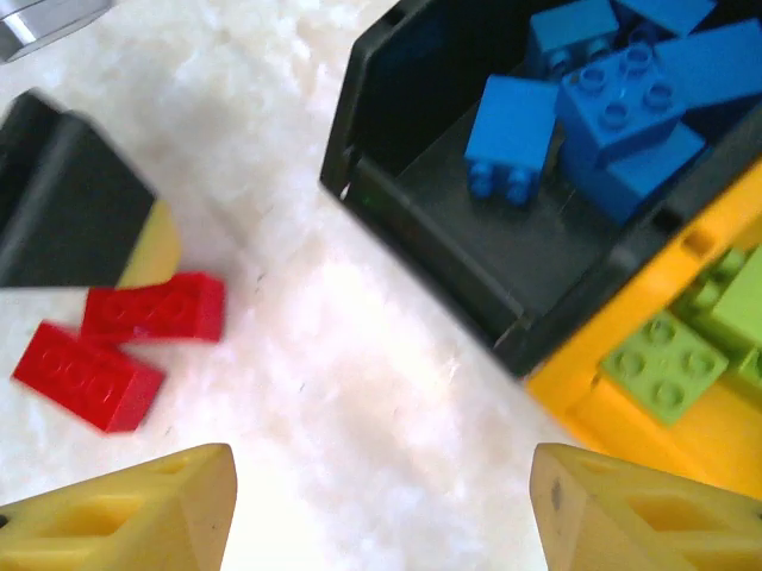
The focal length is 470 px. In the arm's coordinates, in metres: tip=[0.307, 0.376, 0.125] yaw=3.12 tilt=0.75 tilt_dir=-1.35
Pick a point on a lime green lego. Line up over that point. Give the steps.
Lime green lego: pixel (664, 363)
Going straight down, the gripper lands at: (440, 443)
Gap right in the picture ≈ 0.084 m
Gap up in the picture ≈ 0.029 m
Picture right, in the arm's axes = (cos(yaw), sin(yaw)) = (cos(3.12), sin(3.12)) = (-1.000, 0.022)
Picture up, in the arm's axes = (-sin(yaw), cos(yaw)) = (-0.022, -1.000)
Move = gap right × picture right + gap up × picture up = 0.084 × (-1.000, 0.022) + 0.029 × (-0.022, -1.000) = (-0.085, -0.027) m
Target = tip + move = (0.307, 0.376) + (-0.085, -0.027) = (0.222, 0.349) m
Length of the move = √((-0.085)² + (-0.027)²) = 0.089 m
Lined up before the move (within 0.02 m)? 0.089 ≥ 0.02, so no
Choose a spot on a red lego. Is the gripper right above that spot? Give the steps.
Red lego: pixel (107, 387)
Going straight down, the gripper lands at: (440, 443)
Gap right in the picture ≈ -0.151 m
Gap up in the picture ≈ 0.024 m
Picture right, in the arm's axes = (cos(yaw), sin(yaw)) = (cos(3.12), sin(3.12)) = (-1.000, 0.022)
Picture up, in the arm's axes = (-sin(yaw), cos(yaw)) = (-0.022, -1.000)
Move = gap right × picture right + gap up × picture up = -0.151 × (-1.000, 0.022) + 0.024 × (-0.022, -1.000) = (0.150, -0.027) m
Target = tip + move = (0.307, 0.376) + (0.150, -0.027) = (0.457, 0.349) m
Length of the move = √(0.150² + (-0.027)²) = 0.152 m
Lined up (within 0.02 m)? 0.152 ≥ 0.02, so no
